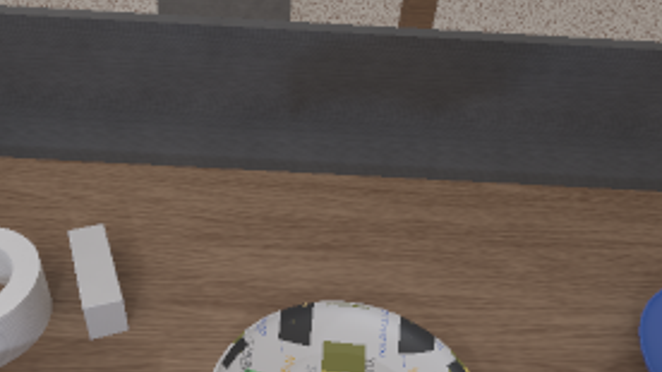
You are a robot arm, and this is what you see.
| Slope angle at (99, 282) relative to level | 0 deg |
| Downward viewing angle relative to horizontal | 38 deg |
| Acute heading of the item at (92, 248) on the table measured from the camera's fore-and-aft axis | 29 deg |
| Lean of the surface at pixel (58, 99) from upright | 0 deg |
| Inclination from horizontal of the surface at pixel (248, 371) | 24 deg |
